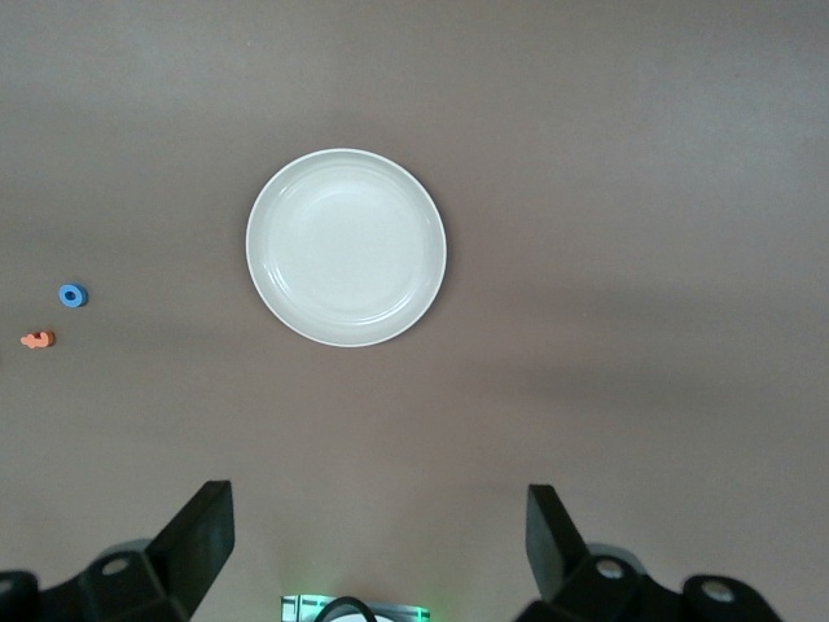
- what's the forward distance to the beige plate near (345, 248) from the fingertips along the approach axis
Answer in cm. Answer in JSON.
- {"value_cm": 37}
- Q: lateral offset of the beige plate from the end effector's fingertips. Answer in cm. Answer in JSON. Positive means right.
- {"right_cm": -6}
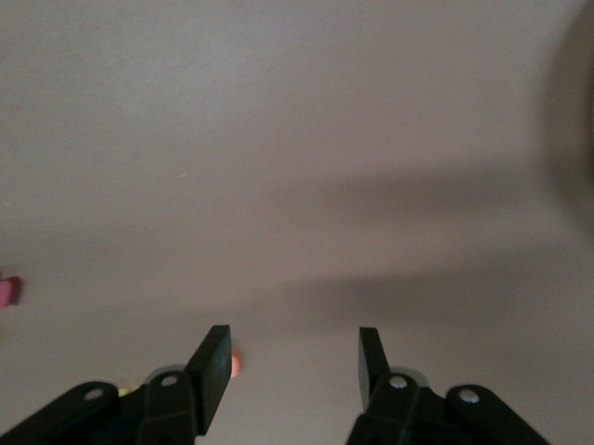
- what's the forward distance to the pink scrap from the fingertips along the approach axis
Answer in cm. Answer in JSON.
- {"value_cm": 9}
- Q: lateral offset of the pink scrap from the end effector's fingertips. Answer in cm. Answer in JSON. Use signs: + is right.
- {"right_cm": -20}
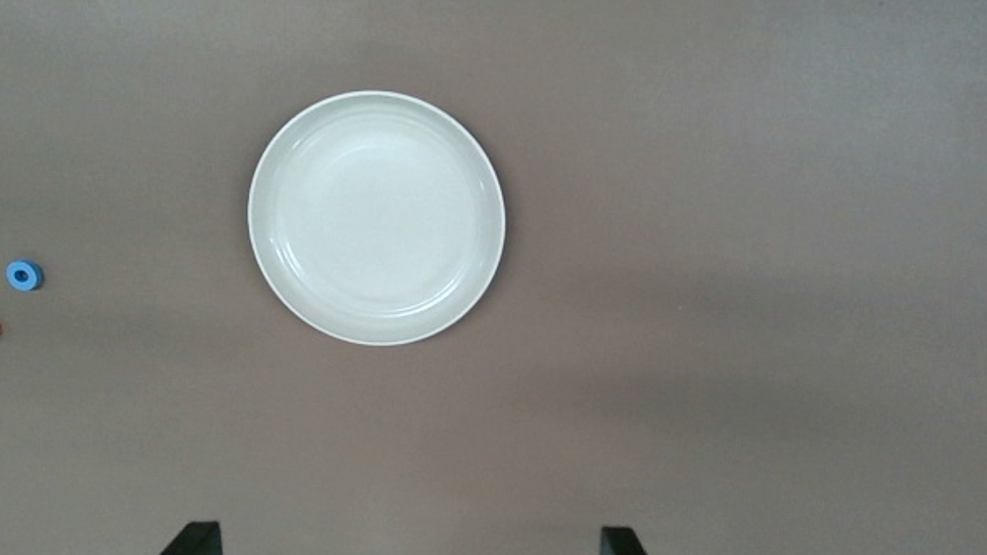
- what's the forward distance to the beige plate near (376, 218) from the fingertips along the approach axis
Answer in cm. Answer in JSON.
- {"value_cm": 37}
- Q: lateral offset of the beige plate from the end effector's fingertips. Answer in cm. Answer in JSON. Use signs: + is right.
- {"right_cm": -5}
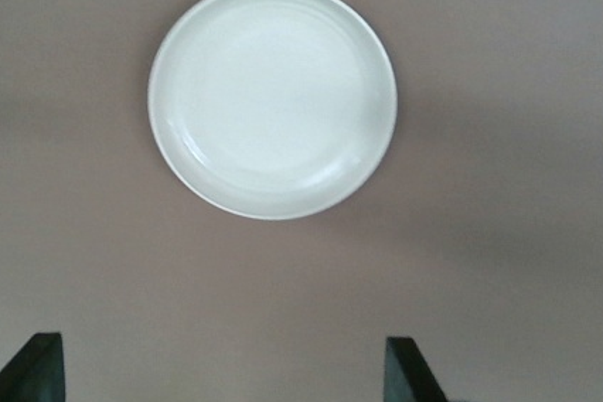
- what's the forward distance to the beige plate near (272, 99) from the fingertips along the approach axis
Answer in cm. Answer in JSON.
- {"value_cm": 31}
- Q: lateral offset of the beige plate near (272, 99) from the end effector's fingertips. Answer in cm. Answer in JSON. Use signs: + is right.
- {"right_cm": 2}
